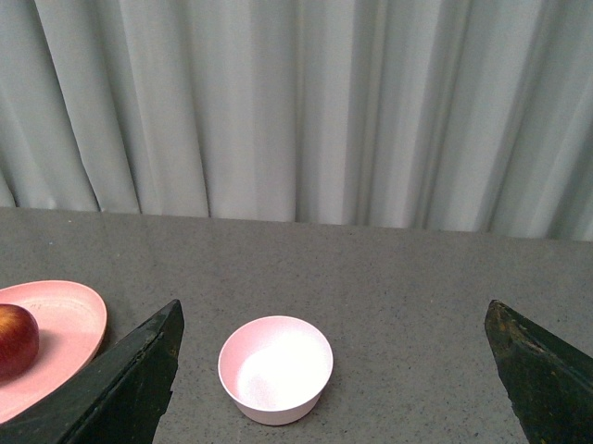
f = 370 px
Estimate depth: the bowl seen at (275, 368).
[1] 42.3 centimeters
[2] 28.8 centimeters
[1] 42.3 centimeters
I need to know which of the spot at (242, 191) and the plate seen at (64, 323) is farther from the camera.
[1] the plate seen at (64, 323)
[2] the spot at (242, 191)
[2] the spot at (242, 191)
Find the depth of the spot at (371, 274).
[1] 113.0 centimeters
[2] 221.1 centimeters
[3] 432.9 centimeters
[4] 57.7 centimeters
[4] 57.7 centimeters
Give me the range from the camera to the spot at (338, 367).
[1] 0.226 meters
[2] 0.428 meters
[2] 0.428 meters
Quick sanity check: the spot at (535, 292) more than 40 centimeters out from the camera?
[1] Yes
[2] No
[1] Yes
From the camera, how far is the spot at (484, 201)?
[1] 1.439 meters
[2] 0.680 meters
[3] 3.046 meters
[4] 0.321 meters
[2] 0.680 meters
